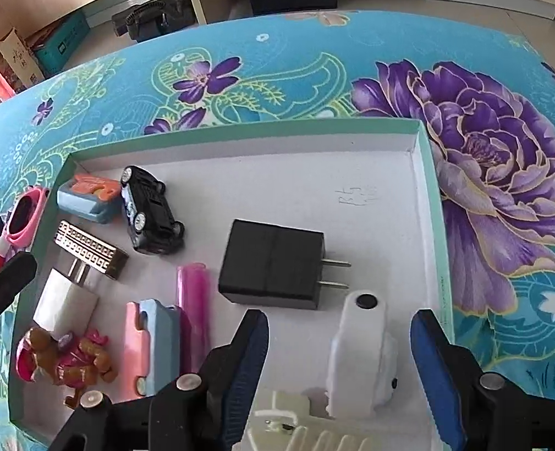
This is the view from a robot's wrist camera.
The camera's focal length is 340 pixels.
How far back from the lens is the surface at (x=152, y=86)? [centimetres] about 30.2 cm
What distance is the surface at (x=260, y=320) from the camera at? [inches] about 4.4 in
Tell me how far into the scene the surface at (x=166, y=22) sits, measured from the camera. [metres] about 1.054 m
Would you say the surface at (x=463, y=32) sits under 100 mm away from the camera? no
